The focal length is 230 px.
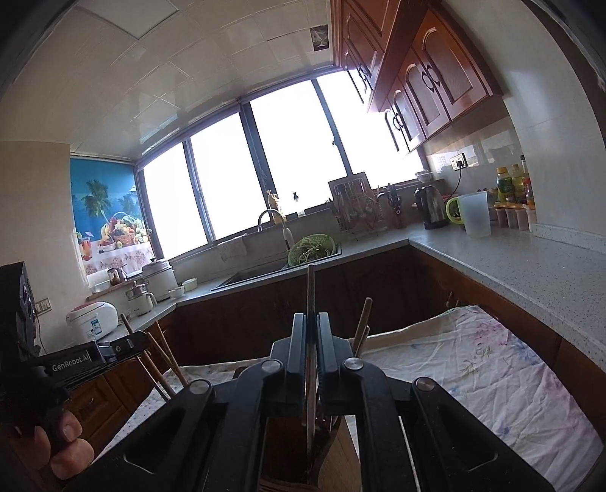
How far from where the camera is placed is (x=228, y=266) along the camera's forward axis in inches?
71.36

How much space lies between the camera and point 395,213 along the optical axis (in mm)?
1405

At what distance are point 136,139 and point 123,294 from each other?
1459 mm

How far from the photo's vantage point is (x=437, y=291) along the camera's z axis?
820 millimetres

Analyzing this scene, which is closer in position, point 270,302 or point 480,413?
point 480,413

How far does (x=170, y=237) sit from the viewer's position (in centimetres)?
206.6

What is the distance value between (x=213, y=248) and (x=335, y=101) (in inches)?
63.76

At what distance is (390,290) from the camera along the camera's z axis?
1129 mm

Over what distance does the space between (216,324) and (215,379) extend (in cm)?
92.7

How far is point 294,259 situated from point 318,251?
160 millimetres

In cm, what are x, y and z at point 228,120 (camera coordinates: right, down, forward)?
(-74.0, -129.5, 179.2)

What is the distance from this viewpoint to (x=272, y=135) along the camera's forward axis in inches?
69.94

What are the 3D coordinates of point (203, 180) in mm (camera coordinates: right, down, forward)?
(-974, -741, 1933)

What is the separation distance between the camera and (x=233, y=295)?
1.25 metres

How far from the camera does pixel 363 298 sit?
116.0 centimetres

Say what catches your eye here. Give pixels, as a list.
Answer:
- thin metal utensil handle [311, 288]

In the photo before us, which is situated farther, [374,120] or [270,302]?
[374,120]

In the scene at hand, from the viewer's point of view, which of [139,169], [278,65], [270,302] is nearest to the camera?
[270,302]
